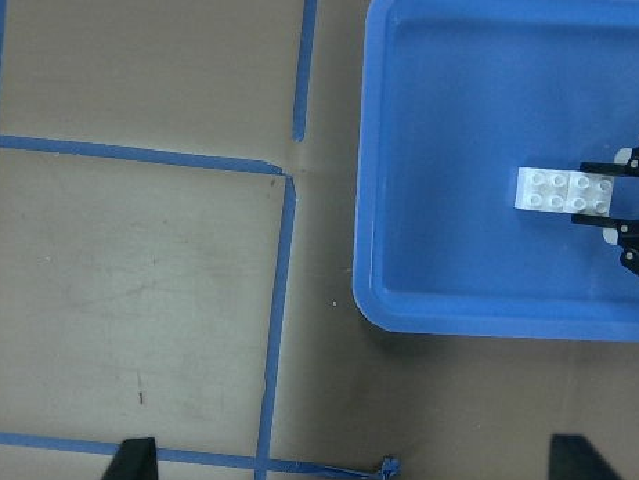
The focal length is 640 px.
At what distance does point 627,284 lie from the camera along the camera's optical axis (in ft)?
1.691

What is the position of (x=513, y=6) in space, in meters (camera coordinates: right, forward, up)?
(0.146, 0.478, 0.176)

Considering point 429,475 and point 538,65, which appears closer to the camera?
point 538,65

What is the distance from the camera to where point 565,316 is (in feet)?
1.644

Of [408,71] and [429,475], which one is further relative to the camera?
[429,475]

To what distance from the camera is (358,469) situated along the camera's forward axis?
53.0 centimetres

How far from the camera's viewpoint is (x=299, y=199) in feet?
1.663

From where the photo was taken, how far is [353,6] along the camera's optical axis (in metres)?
0.491

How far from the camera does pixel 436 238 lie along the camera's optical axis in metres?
0.510

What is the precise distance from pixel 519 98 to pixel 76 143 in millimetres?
349

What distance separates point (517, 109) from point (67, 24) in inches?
14.10

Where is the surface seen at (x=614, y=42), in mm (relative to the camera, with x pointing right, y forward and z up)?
(228, 494, 153)

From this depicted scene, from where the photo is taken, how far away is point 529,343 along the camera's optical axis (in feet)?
1.708

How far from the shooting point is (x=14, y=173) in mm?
502

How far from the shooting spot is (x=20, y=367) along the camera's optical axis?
51.8cm

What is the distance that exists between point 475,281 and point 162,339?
0.254 m

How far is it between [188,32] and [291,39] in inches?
3.15

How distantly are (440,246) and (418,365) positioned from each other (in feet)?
0.320

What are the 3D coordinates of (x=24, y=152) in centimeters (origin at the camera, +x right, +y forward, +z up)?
(-23.3, 50.0, 6.9)

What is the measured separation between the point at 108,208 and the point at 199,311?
11.0cm

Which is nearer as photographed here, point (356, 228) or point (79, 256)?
point (356, 228)
